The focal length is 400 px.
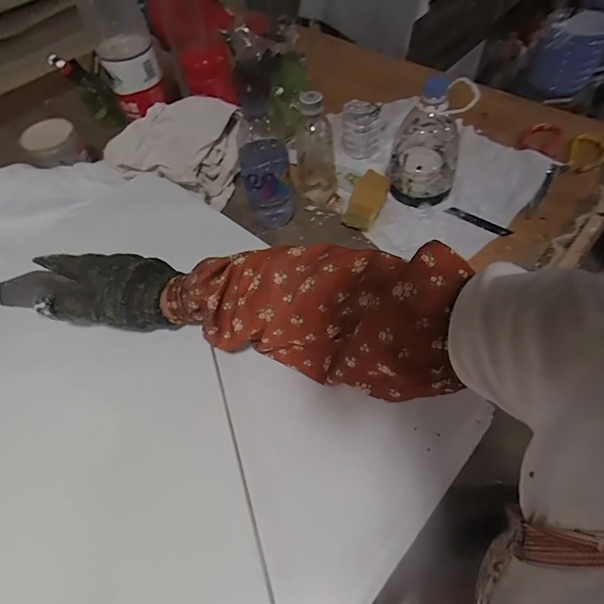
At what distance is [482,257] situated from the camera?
56.0cm

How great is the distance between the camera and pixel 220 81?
2.289ft

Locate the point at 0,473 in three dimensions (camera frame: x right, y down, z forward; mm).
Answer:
(-464, 265, 620)

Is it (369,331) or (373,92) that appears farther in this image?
(373,92)

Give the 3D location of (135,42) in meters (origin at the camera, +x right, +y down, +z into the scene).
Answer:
(-0.266, -0.414, 0.643)

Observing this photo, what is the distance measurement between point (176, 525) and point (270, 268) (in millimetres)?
576

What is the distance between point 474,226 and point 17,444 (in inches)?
30.92

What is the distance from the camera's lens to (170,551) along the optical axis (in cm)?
67.2

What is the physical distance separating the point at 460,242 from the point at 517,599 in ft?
1.50

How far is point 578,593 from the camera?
19.8 cm

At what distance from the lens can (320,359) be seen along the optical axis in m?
0.37

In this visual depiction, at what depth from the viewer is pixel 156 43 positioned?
2.680ft

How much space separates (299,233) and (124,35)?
0.42m

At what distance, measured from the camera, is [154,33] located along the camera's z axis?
794 millimetres

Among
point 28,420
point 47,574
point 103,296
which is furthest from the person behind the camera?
point 28,420

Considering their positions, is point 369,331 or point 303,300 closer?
point 369,331

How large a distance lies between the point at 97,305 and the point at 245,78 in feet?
1.93

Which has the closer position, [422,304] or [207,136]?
[422,304]

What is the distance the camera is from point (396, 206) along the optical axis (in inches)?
24.63

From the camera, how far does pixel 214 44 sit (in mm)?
722

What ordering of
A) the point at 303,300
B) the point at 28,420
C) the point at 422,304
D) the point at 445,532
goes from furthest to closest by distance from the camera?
1. the point at 28,420
2. the point at 445,532
3. the point at 303,300
4. the point at 422,304

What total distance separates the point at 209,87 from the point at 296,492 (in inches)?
25.73

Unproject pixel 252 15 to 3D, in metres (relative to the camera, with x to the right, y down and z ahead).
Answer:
(-0.136, -0.780, 1.097)
